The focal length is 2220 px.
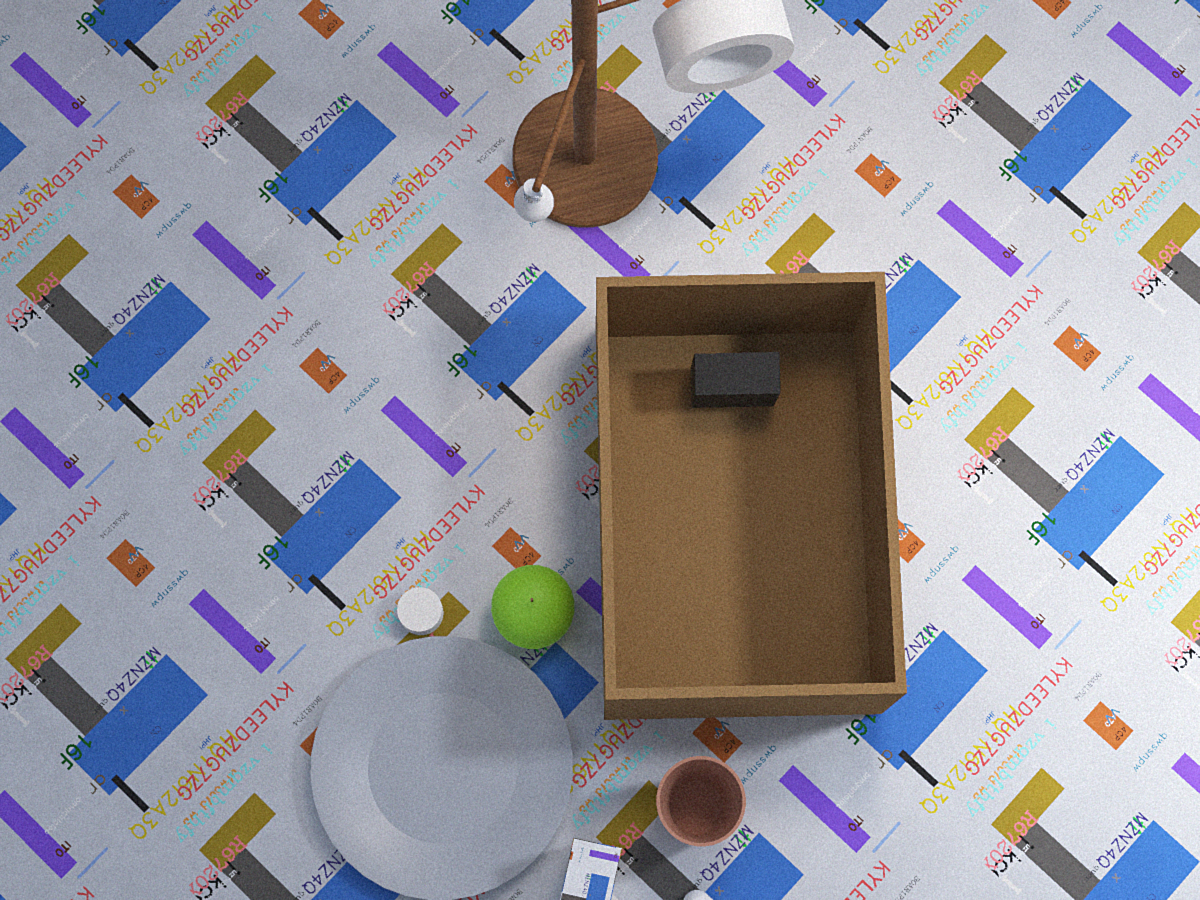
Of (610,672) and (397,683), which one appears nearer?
(610,672)

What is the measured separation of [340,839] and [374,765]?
0.076 m

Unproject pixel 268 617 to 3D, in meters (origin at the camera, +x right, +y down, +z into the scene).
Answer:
(-0.313, 0.158, 2.099)

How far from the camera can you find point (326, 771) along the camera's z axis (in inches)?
80.75

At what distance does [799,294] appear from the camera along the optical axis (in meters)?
2.033

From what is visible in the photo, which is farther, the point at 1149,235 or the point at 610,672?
the point at 1149,235

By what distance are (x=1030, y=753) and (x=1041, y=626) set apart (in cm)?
12.0

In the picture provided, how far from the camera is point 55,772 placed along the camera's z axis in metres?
2.066

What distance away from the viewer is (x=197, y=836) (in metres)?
2.054

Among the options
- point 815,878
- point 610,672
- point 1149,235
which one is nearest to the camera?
point 610,672

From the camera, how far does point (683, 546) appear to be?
211.3cm

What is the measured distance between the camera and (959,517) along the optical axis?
83.63 inches

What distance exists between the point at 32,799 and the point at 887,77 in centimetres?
108.4

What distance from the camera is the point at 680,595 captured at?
2.103m

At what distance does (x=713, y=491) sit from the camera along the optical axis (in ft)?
6.973

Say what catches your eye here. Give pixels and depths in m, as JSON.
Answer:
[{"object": "cap", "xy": [420, 611], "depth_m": 2.077}, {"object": "box", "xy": [735, 379], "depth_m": 2.074}]

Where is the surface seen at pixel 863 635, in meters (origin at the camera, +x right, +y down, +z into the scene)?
(0.248, 0.175, 2.095)

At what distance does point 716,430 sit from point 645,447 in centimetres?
7.0
